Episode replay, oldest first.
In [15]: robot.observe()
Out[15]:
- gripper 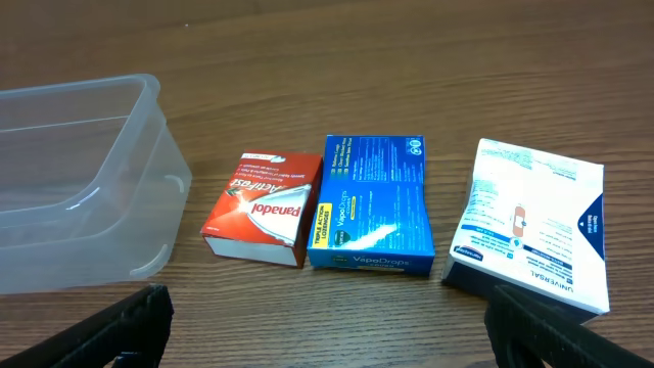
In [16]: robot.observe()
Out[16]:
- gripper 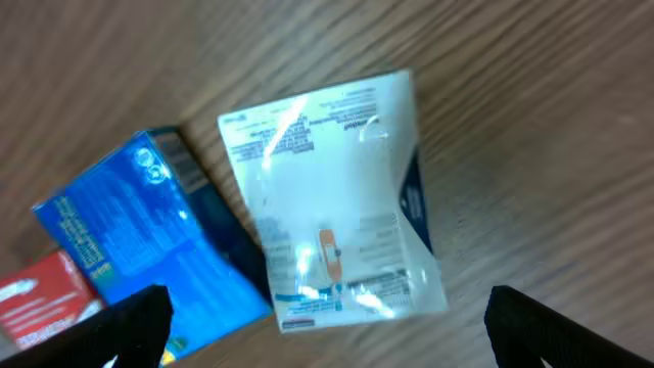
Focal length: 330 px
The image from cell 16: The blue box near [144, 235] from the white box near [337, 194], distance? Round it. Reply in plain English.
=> Taking depth into account, the blue box near [144, 235] and the white box near [337, 194] are 10 centimeters apart.
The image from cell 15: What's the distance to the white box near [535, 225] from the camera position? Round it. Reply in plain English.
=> The camera is separated from the white box near [535, 225] by 20 centimeters.
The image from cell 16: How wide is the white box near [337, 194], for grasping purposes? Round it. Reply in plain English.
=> For the white box near [337, 194], the width is 7 centimeters.
